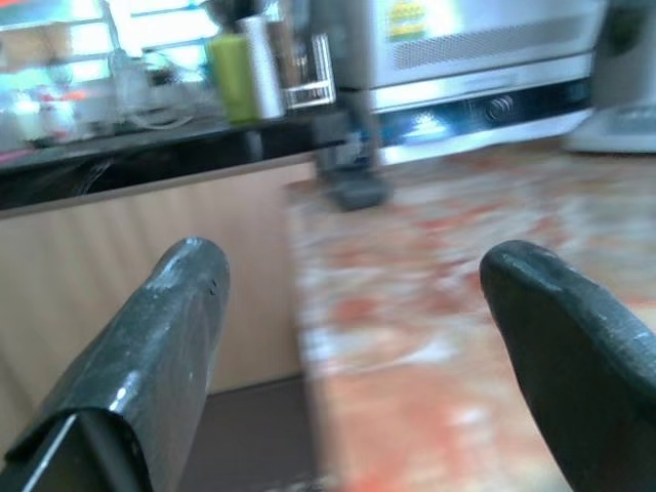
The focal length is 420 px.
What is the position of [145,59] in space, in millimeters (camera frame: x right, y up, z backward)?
(-551, 544, -1213)

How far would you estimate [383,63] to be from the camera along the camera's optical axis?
0.843 m

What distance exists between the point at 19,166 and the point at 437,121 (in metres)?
0.934

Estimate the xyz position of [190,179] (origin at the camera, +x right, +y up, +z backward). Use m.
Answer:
(-0.331, 0.152, -0.965)

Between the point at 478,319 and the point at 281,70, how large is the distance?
0.846 m

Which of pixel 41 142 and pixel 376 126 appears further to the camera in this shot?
pixel 41 142

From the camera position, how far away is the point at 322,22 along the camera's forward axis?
0.962m

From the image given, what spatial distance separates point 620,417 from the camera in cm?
6.1

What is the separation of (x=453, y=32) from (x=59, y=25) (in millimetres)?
1088

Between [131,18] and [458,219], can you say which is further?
[131,18]

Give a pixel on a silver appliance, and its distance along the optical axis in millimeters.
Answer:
(482, 51), 852 millimeters

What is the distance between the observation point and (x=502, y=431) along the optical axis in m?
0.219

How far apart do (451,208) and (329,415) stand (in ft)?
1.248

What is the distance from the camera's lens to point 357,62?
917mm

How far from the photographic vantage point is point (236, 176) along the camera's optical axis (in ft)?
3.188

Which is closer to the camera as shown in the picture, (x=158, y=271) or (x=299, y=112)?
(x=158, y=271)

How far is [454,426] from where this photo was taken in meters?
0.226

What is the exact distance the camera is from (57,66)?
1.198m
